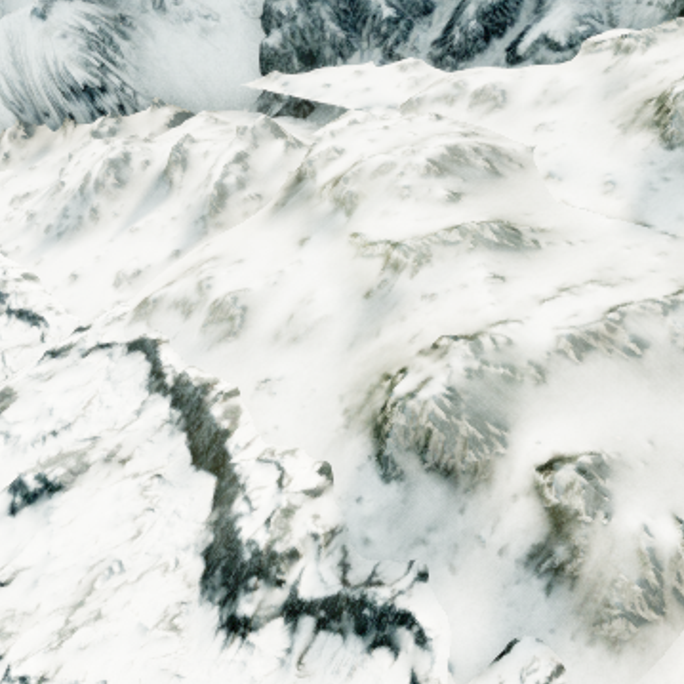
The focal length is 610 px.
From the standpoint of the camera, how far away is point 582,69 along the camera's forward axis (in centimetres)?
820

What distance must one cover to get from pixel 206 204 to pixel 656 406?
705 centimetres

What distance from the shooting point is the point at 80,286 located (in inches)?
369

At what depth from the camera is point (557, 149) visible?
7.44 m

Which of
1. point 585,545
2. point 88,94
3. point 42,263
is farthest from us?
point 88,94

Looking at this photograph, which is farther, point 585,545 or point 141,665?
point 141,665

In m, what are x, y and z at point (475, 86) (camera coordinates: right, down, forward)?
(2.08, -4.01, 8.94)

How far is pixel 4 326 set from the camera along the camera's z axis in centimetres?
923

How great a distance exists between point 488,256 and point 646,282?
1.58m

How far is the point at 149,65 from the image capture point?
1314 cm

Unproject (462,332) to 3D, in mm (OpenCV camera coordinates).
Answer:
(1106, -98, 5463)

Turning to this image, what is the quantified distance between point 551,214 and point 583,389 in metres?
2.73

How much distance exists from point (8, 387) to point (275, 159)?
15.3ft

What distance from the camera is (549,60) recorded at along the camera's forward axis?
868 cm

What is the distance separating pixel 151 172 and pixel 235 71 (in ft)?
12.1

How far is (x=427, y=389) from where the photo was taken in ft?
16.2

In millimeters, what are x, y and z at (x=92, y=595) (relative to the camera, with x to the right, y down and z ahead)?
(-1944, 1996, 5710)

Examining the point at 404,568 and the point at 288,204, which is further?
the point at 288,204

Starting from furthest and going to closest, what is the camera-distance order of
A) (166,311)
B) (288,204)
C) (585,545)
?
(288,204) > (166,311) > (585,545)

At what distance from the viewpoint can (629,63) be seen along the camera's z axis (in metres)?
7.71

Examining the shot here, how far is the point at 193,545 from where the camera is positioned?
5.70m

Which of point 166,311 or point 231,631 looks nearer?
point 231,631

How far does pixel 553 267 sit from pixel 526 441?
2.09 metres
